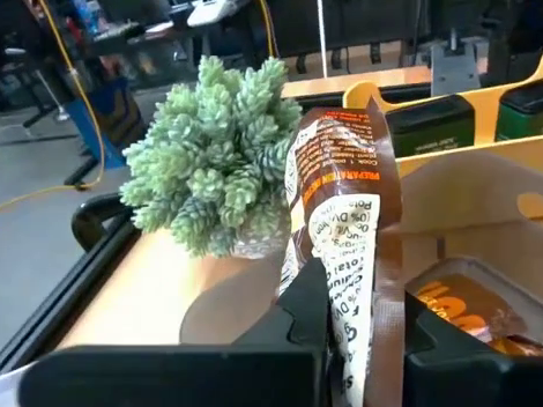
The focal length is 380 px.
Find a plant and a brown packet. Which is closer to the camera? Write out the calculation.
Plant: at (202, 191), depth: about 22.5 cm
Brown packet: at (456, 298), depth: about 18.2 cm
Comparison: 18.2 < 22.5
Closer: brown packet
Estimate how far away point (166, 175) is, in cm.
23.5
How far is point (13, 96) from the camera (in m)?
3.684
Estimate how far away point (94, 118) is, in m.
2.397
